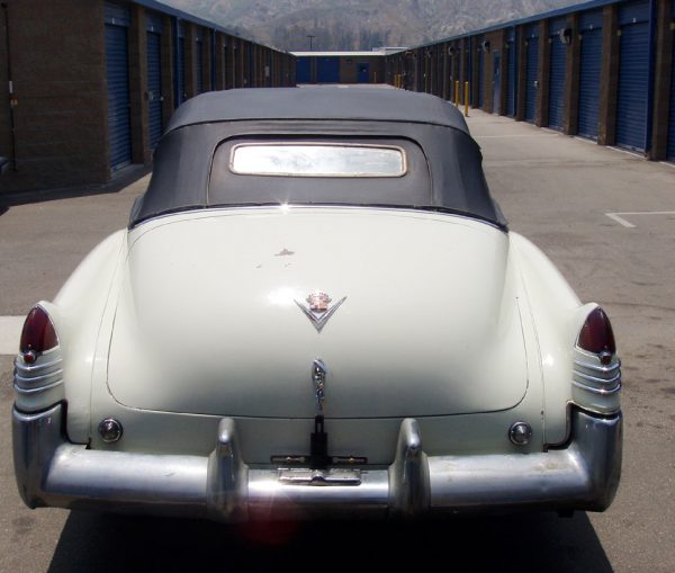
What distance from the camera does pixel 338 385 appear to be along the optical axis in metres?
3.45

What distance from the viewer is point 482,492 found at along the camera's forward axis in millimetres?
3373

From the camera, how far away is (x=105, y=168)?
16.3 metres

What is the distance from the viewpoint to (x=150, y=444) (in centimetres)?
352

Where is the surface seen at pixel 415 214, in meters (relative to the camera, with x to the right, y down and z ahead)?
(0.34, -0.31, 4.37)

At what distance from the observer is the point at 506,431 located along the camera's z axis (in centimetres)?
353

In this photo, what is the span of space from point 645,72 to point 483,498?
1826 centimetres

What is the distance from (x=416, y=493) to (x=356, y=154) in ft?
5.99

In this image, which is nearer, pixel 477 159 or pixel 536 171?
pixel 477 159

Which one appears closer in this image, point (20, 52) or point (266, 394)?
point (266, 394)

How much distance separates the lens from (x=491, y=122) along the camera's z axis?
3212 cm

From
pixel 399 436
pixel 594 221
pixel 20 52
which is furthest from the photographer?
pixel 20 52

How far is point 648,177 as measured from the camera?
16781 millimetres

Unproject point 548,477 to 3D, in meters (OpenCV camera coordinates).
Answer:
(0.71, 0.64, 3.42)

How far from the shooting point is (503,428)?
3525 millimetres

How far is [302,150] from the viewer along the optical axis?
462 cm

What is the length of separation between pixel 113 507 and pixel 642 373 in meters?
3.94

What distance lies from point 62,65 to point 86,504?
44.7 ft

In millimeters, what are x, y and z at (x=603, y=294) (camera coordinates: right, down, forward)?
(2208, 65, 8430)

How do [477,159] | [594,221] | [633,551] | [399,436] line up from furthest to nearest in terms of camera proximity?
[594,221] → [477,159] → [633,551] → [399,436]

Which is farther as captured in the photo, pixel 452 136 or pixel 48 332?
pixel 452 136

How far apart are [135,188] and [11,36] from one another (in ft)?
9.52

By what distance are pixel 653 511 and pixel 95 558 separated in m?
2.36
